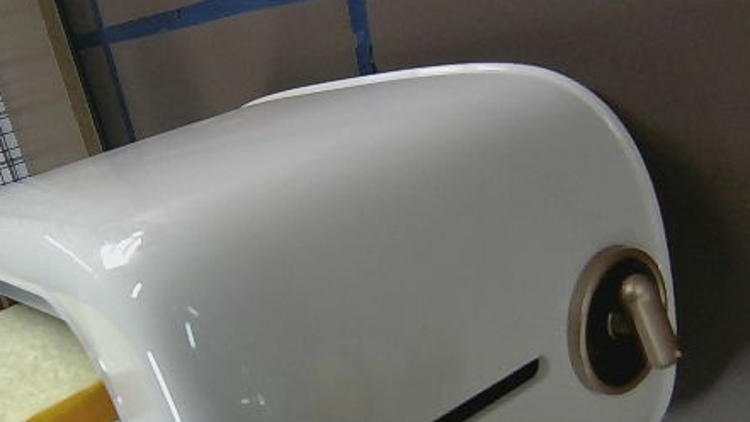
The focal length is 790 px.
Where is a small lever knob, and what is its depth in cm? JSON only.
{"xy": [640, 293], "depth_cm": 20.0}
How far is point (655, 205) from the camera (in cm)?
21.8
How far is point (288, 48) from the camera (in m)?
0.35
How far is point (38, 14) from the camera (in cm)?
52.4
